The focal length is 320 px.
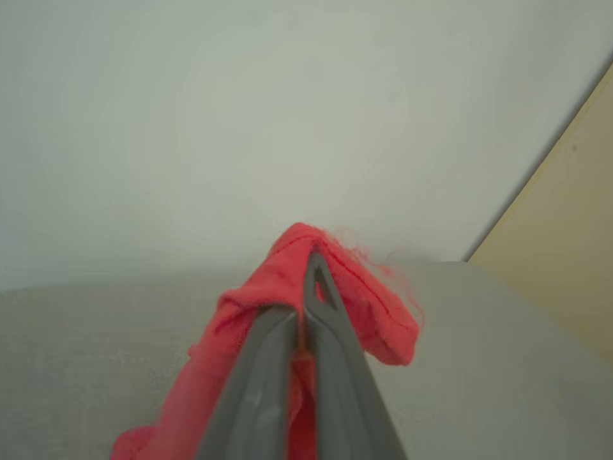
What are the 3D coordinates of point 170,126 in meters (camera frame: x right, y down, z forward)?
(-0.168, -0.127, 0.392)

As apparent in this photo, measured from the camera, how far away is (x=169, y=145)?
1.324ft

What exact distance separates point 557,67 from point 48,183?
834 millimetres

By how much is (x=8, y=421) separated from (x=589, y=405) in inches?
23.48

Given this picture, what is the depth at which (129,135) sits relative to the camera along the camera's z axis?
1.242 feet

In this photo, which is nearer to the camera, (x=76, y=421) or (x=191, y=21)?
(x=76, y=421)

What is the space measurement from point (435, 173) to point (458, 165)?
0.186ft

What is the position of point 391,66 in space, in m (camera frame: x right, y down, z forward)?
(0.121, -0.233, 0.454)

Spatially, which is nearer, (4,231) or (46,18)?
(46,18)

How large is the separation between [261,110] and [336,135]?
0.402 feet

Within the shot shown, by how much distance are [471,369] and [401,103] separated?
0.395 m

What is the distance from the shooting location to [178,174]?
0.428 meters

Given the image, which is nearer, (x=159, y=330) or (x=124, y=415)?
(x=124, y=415)

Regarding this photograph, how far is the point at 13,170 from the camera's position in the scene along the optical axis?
350 millimetres

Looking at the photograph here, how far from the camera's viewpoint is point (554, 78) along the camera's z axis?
1.891 ft

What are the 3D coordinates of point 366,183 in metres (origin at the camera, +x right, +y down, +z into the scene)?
(0.106, -0.083, 0.562)

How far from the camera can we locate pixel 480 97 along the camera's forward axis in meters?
0.541

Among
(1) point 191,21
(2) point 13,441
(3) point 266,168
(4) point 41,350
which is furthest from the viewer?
(3) point 266,168

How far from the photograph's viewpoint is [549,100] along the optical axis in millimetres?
609

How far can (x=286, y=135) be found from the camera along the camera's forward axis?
1.493 feet

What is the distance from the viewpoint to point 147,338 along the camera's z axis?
0.834 feet

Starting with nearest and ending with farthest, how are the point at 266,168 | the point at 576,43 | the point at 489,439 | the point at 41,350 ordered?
1. the point at 41,350
2. the point at 489,439
3. the point at 266,168
4. the point at 576,43

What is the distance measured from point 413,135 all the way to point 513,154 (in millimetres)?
301
